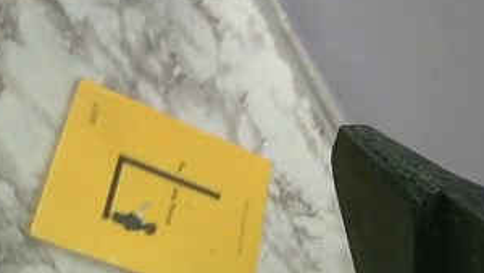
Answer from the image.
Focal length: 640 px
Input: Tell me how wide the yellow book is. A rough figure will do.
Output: Close to 144 millimeters.
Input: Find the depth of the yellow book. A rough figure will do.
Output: 568 millimeters or so.
